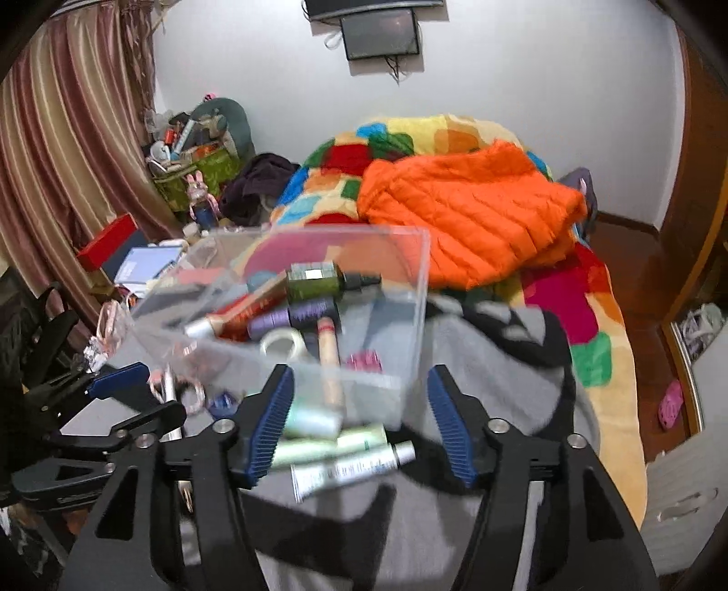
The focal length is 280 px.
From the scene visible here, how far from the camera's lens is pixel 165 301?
244 millimetres

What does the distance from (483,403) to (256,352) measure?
16.7 centimetres

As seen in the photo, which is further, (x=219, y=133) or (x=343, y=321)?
(x=219, y=133)

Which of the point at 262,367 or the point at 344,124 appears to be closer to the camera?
the point at 262,367

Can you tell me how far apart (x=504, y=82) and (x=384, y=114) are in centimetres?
75.0

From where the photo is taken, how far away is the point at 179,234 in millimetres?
1659

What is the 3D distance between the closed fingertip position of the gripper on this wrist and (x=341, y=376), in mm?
19

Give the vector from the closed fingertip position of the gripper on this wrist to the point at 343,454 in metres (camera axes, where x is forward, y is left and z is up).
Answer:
(0.034, 0.011, -0.062)

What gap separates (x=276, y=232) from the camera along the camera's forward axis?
0.285 metres

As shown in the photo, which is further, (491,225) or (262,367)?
(491,225)

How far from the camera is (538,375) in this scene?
7.60 inches

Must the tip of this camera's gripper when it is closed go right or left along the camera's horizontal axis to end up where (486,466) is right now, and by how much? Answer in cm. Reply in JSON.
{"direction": "right", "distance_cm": 3.3}

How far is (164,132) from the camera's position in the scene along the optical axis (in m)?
1.387

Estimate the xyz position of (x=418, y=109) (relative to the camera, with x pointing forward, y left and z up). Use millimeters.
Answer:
(1311, -346, 1102)

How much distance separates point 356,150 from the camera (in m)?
0.748

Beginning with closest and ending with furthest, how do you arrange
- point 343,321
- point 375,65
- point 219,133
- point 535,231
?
point 343,321 < point 535,231 < point 375,65 < point 219,133

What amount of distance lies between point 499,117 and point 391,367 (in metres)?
1.674

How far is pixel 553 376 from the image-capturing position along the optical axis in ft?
0.607

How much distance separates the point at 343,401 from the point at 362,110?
1703 mm

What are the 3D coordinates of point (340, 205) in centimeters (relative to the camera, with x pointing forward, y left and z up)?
(65.1, 4.3, 23.2)

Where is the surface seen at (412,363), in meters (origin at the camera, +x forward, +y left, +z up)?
(0.144, -0.029, -0.032)

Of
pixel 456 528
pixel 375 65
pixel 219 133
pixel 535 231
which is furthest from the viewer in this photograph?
pixel 219 133

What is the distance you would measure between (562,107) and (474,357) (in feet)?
5.826

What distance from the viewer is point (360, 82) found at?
4.101 ft

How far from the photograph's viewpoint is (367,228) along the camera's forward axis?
0.262m

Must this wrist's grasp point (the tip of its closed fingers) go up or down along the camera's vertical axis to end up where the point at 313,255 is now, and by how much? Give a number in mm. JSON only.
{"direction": "up", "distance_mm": 86}

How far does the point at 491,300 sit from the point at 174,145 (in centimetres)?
205.5
